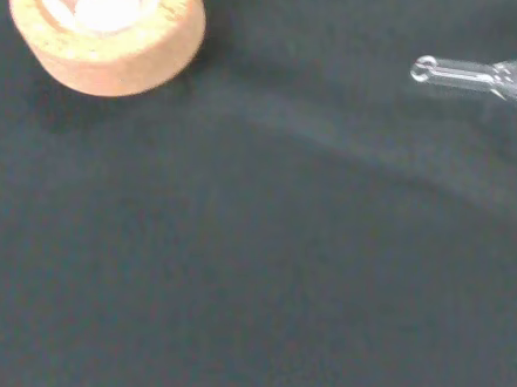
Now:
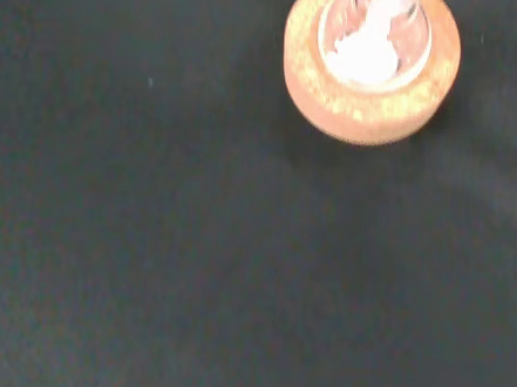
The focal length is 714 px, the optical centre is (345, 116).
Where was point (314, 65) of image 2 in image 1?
[42, 19]
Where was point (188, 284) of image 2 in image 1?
out of view
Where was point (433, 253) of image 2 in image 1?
[210, 181]
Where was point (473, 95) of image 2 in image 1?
[235, 27]
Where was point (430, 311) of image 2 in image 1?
[213, 235]
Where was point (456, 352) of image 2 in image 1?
[245, 268]
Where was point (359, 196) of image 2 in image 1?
[126, 144]
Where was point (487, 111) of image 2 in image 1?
[251, 39]
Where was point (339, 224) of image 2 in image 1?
[107, 175]
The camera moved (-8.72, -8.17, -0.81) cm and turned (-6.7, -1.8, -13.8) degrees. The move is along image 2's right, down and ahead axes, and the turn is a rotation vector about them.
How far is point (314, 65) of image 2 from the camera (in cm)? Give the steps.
Match in image 1: (42, 19)
Lens distortion: small
Without the rotation = (42, 19) rotated by (6.7, 1.8, 13.8) degrees = (102, -134)
Disparity in x = 102 - 314 = -212 px
Pixels from centre = 102 - 345 = -243 px
Depth = (focal length * move right - pixels from centre * move ahead) / disparity = (714 * (-8.72) - (-243) * (-0.81)) / (-212) = (-6226.08 - 196.83) / (-212) = -6422.91 / (-212) = 30.3 cm
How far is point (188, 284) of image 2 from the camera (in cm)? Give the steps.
Match in image 1: out of view, so can't triangulate
Depth: about 29.9 cm
